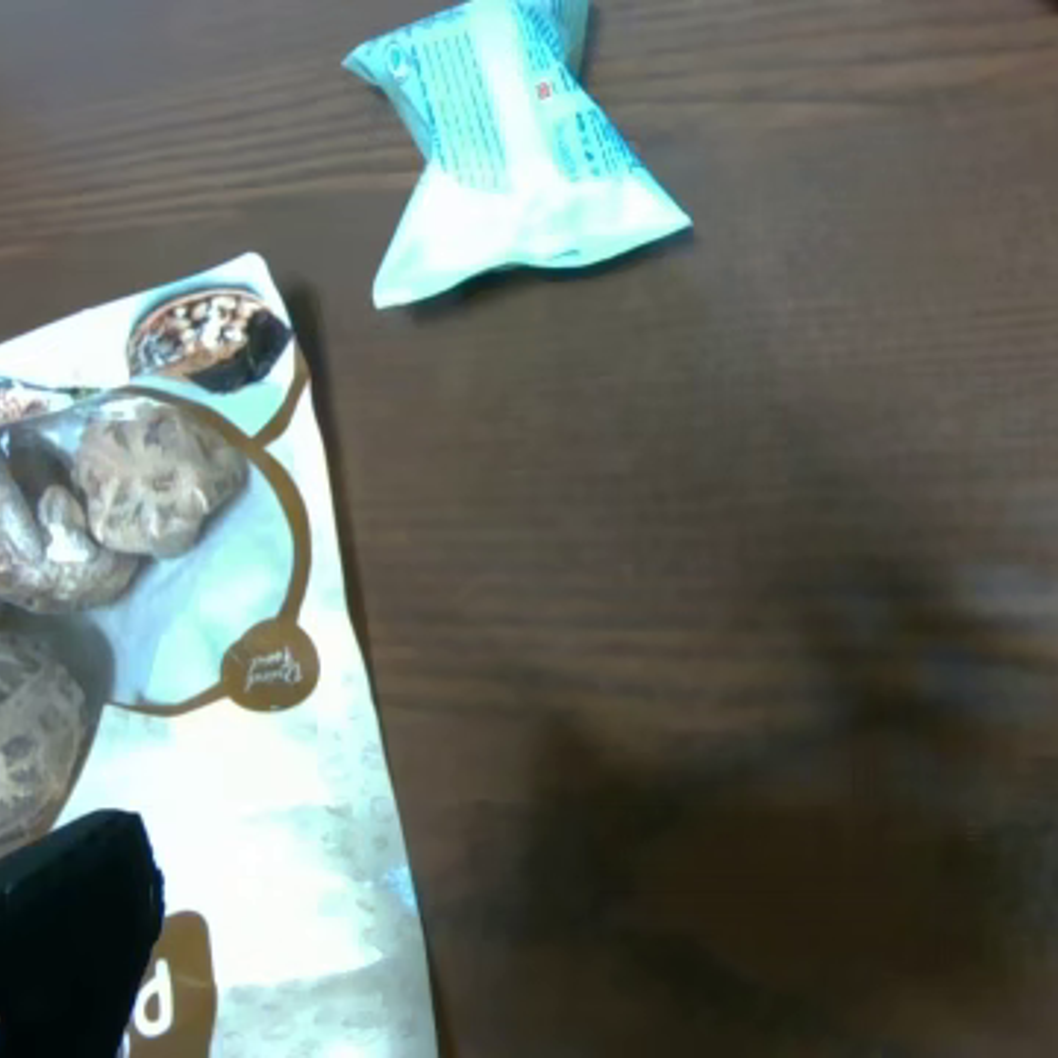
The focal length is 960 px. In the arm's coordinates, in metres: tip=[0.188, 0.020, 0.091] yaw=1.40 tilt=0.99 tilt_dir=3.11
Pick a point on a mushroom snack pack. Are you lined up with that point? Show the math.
Mushroom snack pack: at (27, 518)
Going straight down, the gripper lands at: (716, 968)
Error right in the picture ≈ -0.155 m
Error up in the picture ≈ 0.096 m
Picture right, in the arm's axes = (cos(yaw), sin(yaw)) = (cos(1.40), sin(1.40)) = (0.170, 0.985)
Picture up, in the arm's axes = (-sin(yaw), cos(yaw)) = (-0.985, 0.170)
Move = error right * picture right + error up * picture up = -0.155 * (0.170, 0.985) + 0.096 * (-0.985, 0.170) = (-0.121, -0.136) m
New position = tip + move = (0.188, 0.020) + (-0.121, -0.136) = (0.067, -0.116) m
Length of the move = sqrt((-0.121)^2 + (-0.136)^2) = 0.182 m
Lined up (within 0.02 m)? 0.182 >= 0.02, so no
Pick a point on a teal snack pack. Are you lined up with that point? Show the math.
Teal snack pack: at (536, 192)
Going straight down, the gripper lands at: (716, 968)
Error right in the picture ≈ -0.035 m
Error up in the picture ≈ 0.188 m
Picture right, in the arm's axes = (cos(yaw), sin(yaw)) = (cos(1.40), sin(1.40)) = (0.170, 0.985)
Picture up, in the arm's axes = (-sin(yaw), cos(yaw)) = (-0.985, 0.170)
Move = error right * picture right + error up * picture up = -0.035 * (0.170, 0.985) + 0.188 * (-0.985, 0.170) = (-0.191, -0.003) m
New position = tip + move = (0.188, 0.020) + (-0.191, -0.003) = (-0.003, 0.017) m
Length of the move = sqrt((-0.191)^2 + (-0.003)^2) = 0.191 m
Lined up (within 0.02 m)? 0.191 >= 0.02, so no
